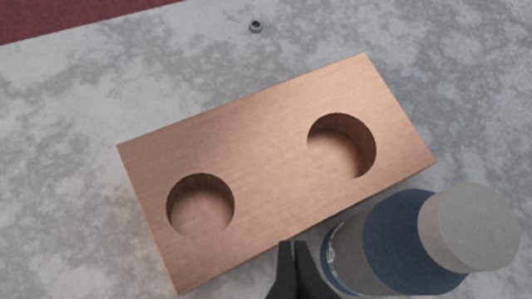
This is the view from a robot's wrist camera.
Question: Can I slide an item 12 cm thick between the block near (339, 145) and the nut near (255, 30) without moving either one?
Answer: no

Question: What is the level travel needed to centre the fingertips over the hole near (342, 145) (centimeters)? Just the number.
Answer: 9

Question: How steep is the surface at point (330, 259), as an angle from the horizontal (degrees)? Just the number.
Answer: 90

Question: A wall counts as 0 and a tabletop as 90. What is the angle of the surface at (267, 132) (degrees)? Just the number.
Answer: 90

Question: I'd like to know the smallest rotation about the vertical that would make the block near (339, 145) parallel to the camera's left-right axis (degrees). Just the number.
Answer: 27

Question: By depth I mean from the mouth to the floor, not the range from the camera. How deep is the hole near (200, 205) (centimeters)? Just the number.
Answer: 3

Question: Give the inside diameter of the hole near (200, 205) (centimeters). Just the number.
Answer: 4

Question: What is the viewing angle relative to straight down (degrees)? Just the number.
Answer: 23

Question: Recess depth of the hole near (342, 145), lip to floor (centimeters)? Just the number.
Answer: 2

